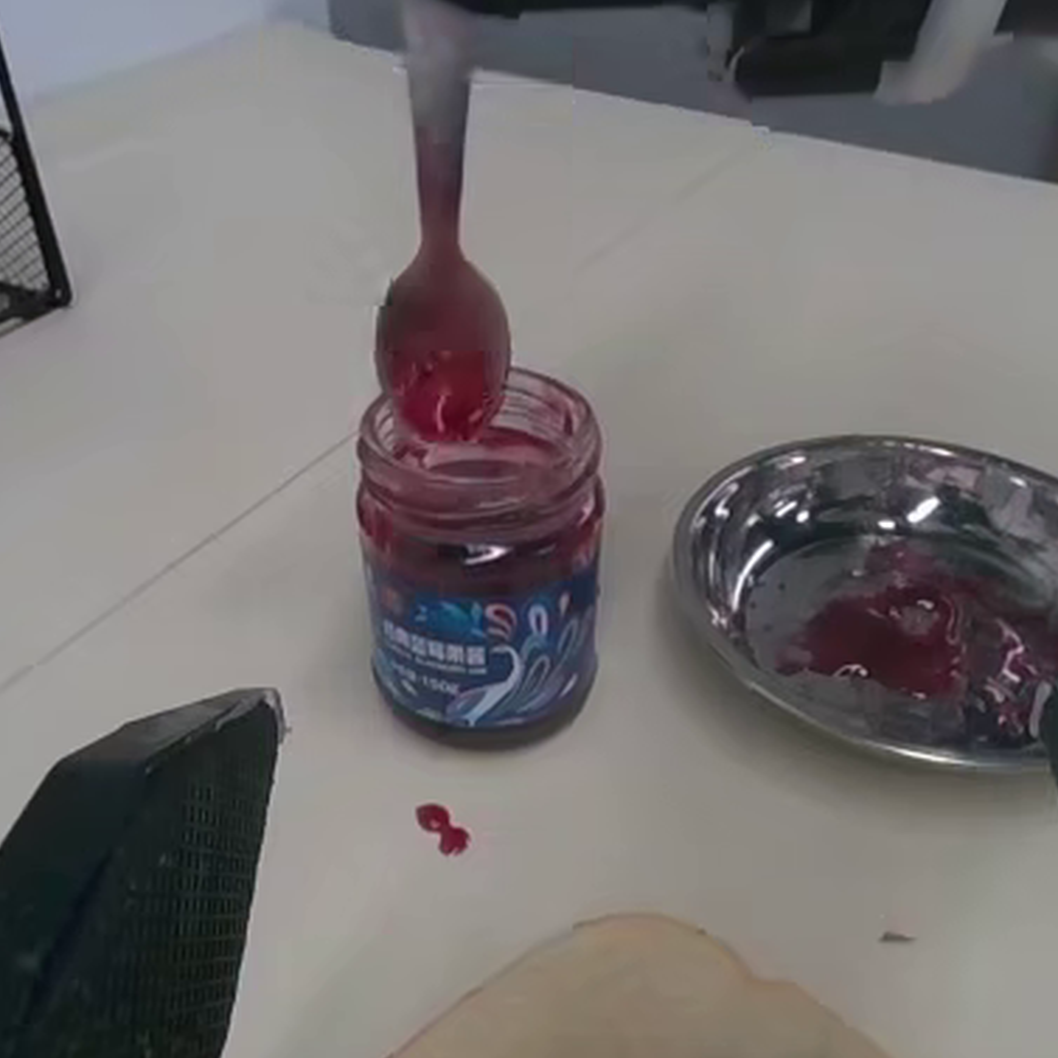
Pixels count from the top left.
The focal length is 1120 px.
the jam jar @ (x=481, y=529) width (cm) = 5.1
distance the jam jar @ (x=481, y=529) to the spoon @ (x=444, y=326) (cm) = 4.2
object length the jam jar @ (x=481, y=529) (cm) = 7.3
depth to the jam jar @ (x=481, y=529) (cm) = 23.0
